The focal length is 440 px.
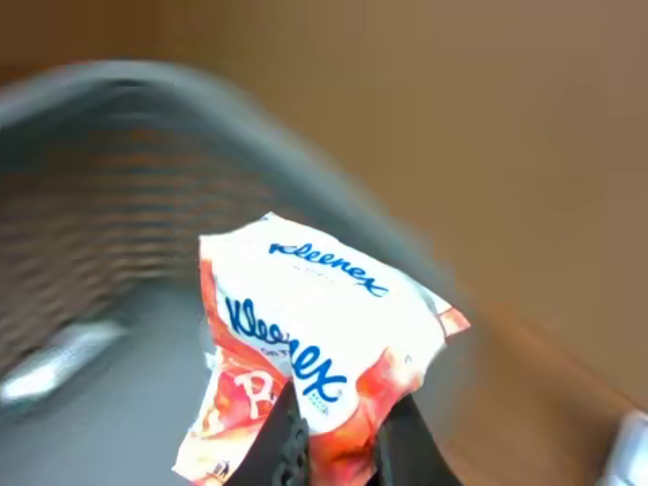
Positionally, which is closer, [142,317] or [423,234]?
[142,317]

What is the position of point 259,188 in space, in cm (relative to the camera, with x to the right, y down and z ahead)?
(-4.9, -4.2, 34.4)

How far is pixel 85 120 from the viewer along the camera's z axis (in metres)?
0.30

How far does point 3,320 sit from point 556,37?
530mm

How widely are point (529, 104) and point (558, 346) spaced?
37.1cm

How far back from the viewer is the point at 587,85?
408 millimetres

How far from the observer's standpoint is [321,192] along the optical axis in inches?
12.42

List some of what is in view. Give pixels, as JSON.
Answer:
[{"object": "Kleenex packet", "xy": [308, 339]}, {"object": "grey mesh basket", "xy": [78, 177]}]

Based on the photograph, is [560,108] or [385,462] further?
[560,108]

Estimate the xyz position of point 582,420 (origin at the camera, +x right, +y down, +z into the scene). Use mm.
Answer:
(352, 242, 572)

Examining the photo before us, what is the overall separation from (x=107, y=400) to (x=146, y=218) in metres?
0.17

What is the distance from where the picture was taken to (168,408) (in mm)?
419

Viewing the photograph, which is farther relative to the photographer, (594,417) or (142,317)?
(594,417)

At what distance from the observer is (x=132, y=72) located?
11.96 inches

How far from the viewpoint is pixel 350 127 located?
0.62 meters

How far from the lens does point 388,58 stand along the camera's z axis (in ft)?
1.70

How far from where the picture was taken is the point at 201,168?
1.160 feet

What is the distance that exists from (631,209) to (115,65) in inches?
19.91
